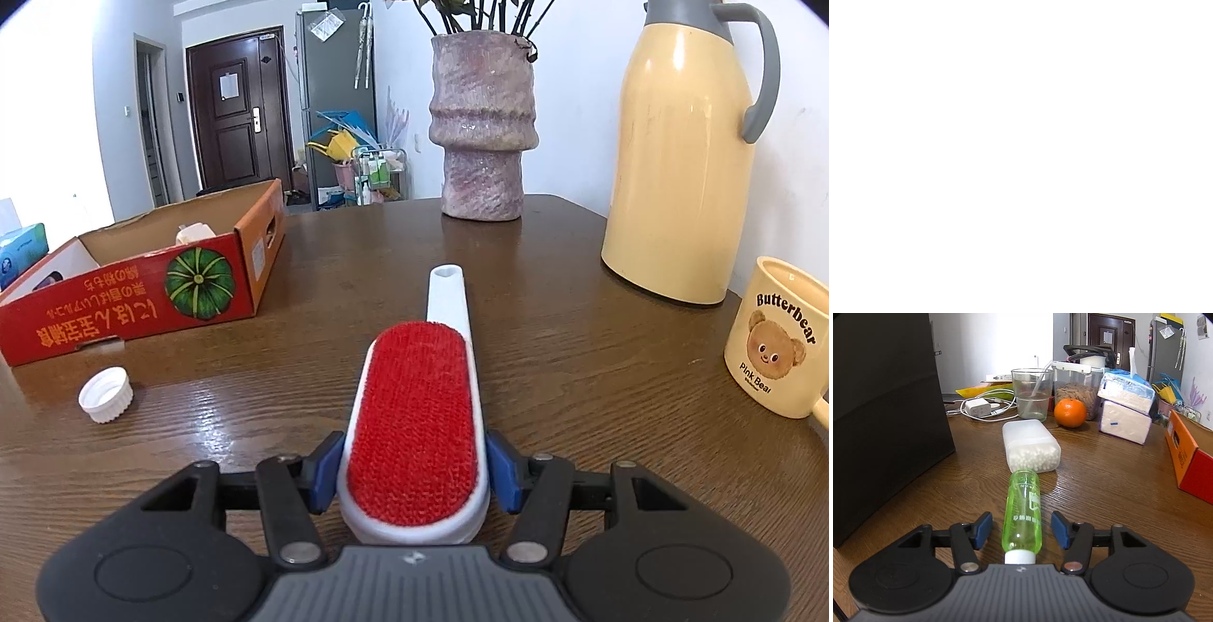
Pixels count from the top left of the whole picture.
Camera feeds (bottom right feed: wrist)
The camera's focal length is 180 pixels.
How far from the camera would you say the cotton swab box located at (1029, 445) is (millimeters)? 210
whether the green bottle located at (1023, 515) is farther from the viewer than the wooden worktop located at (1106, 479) No
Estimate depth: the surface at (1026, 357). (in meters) 2.271
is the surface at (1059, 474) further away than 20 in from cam No
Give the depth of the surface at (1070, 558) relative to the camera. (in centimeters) 6.6
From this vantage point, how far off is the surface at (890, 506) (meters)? 0.179
